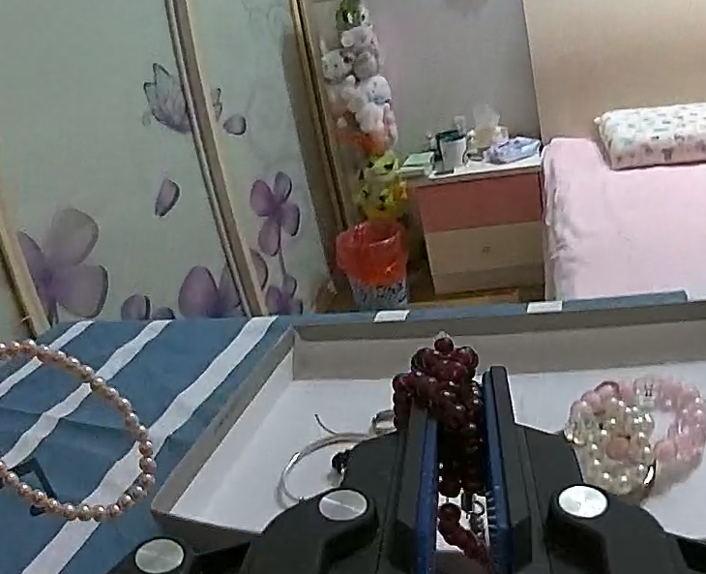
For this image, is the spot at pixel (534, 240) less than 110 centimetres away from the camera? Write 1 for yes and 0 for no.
0
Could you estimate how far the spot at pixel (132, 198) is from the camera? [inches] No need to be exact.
About 54 inches.
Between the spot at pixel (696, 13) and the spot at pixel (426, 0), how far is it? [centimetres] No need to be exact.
About 105 centimetres.
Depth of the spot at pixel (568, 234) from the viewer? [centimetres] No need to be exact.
About 137 centimetres.
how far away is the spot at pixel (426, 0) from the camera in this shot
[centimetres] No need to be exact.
About 212 centimetres.
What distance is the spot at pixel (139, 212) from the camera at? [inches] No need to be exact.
About 55 inches.
